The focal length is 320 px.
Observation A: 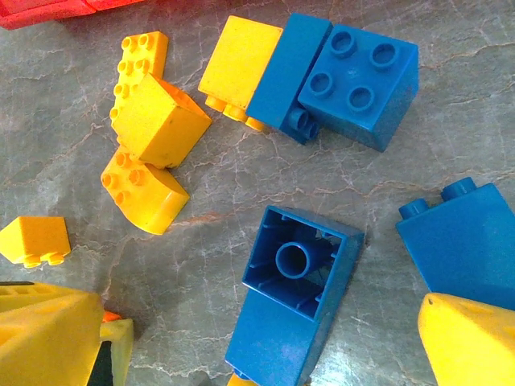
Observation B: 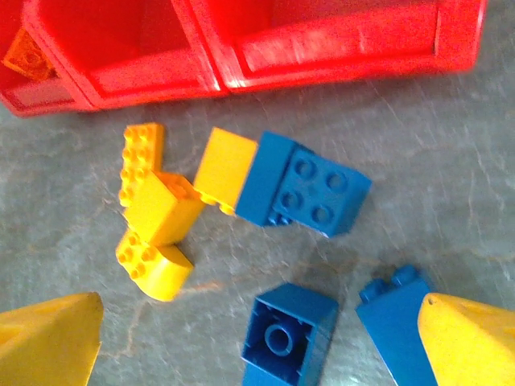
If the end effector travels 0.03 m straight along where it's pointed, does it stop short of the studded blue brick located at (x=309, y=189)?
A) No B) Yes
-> B
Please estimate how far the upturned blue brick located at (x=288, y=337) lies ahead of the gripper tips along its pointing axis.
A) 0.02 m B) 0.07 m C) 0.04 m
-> C
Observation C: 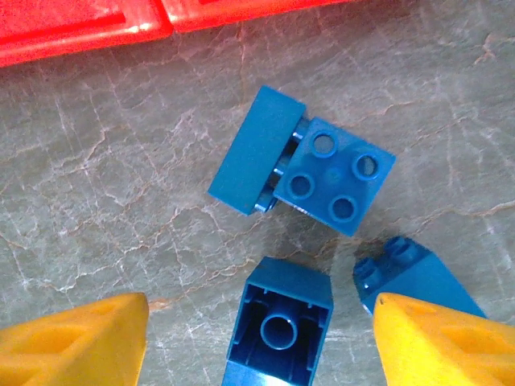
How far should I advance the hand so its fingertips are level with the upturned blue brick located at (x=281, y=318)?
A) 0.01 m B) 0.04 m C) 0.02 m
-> C
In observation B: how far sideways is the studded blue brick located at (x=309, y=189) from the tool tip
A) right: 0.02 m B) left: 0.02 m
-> A
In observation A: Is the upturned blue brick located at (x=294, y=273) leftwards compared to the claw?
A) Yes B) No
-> B
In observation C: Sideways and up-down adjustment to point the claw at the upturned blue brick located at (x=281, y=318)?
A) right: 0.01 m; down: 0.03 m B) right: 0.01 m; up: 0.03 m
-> A
